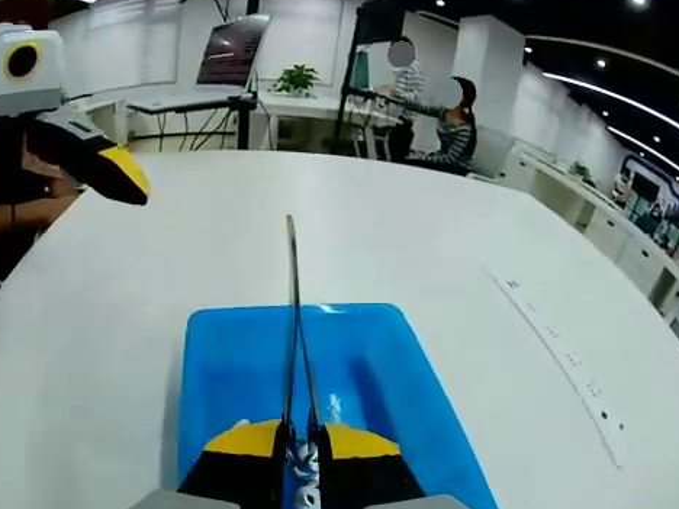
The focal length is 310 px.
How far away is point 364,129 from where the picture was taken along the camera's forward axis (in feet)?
7.05

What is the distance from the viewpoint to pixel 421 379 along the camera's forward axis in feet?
0.48

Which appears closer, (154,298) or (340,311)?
(340,311)

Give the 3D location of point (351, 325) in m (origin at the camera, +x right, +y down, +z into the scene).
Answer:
(0.008, 0.043, 0.181)

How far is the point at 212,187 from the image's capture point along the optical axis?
1.411ft

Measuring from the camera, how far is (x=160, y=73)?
3172mm

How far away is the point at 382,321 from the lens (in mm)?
181

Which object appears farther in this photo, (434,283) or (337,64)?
(337,64)

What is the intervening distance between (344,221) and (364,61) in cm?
160.5

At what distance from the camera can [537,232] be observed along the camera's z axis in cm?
56.5

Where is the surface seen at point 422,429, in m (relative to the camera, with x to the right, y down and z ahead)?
(0.046, 0.089, 0.136)

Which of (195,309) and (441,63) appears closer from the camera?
(195,309)

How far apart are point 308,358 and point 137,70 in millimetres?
4766

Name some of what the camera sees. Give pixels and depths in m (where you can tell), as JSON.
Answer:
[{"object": "tweezers", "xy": [296, 303]}, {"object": "container", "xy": [227, 369], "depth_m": 0.164}]

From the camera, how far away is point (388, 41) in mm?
1439

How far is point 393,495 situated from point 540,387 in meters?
0.23

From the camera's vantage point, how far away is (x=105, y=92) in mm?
2950

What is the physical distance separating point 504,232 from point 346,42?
4435 millimetres
